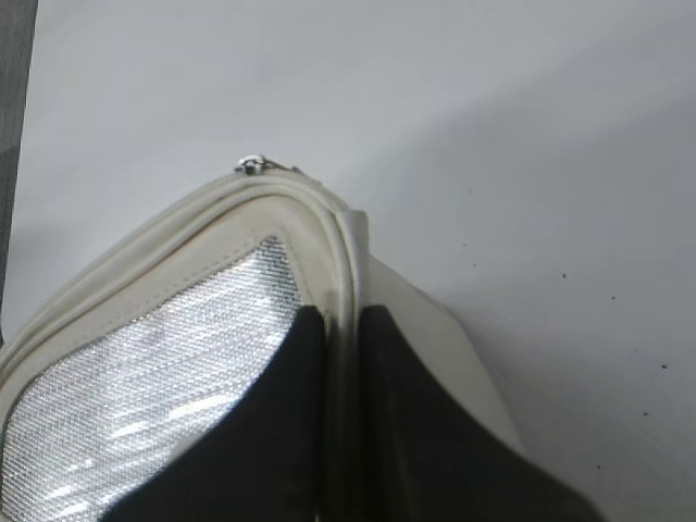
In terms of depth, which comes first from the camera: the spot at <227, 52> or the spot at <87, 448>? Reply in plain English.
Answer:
It looks like the spot at <87, 448> is nearer.
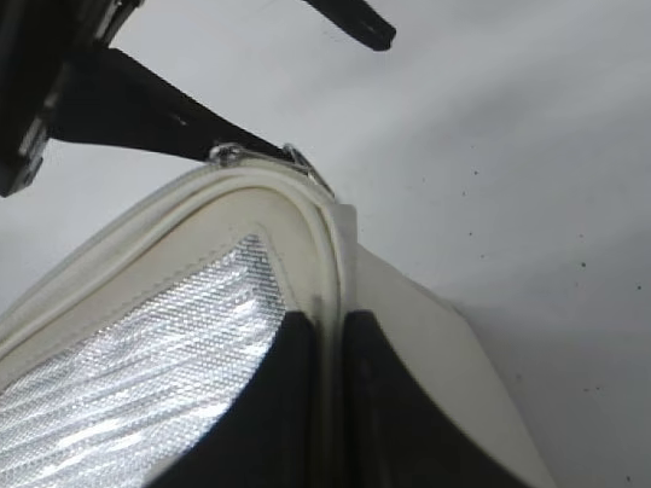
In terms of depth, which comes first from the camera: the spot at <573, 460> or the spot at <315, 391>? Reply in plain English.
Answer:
It looks like the spot at <315, 391> is nearer.
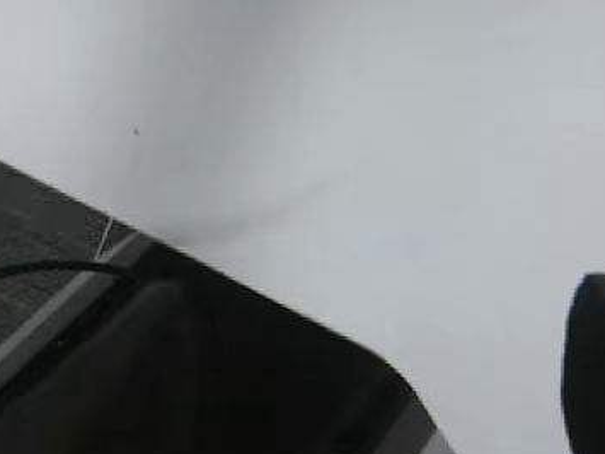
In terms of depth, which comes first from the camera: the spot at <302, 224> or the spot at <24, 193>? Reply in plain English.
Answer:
It looks like the spot at <302, 224> is nearer.
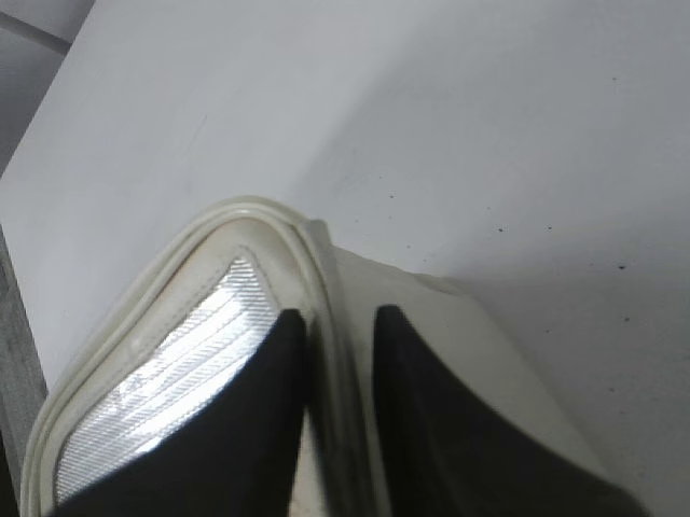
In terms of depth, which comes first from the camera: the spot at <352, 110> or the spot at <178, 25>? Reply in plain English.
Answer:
It looks like the spot at <352, 110> is nearer.
